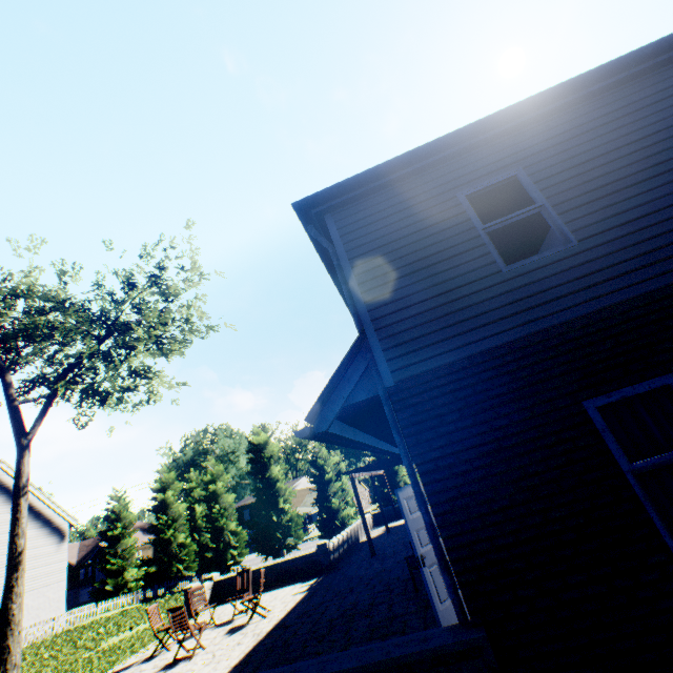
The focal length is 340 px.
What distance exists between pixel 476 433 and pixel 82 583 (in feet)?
279

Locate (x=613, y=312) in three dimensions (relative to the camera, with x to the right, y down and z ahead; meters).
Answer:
(3.45, -0.29, 4.19)

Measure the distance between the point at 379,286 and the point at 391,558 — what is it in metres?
10.6

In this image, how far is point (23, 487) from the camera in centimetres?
1431

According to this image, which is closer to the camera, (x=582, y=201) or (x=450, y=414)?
(x=450, y=414)

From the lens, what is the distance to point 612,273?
171 inches

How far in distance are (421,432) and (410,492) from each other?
2.58m

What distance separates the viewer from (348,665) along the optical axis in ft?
11.9

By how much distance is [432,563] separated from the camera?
5.75 m

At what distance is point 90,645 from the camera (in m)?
13.1

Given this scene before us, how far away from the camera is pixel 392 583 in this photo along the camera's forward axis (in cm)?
886

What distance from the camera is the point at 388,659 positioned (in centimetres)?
353

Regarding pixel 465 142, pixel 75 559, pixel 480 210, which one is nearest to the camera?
pixel 465 142

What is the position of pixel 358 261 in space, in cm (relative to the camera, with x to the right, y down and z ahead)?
(35, -121, 543)

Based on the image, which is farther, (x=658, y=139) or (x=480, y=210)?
(x=480, y=210)

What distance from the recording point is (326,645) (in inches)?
251

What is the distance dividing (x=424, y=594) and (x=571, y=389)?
6079mm

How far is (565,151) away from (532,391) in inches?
150

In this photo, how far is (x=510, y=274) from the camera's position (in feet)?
15.4

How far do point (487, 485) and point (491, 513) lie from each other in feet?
0.96

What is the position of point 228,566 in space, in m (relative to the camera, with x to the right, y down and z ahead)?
(-9.50, 20.26, 29.67)

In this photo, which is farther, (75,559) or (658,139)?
(75,559)

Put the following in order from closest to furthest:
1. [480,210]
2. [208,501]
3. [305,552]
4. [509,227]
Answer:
[480,210], [509,227], [305,552], [208,501]
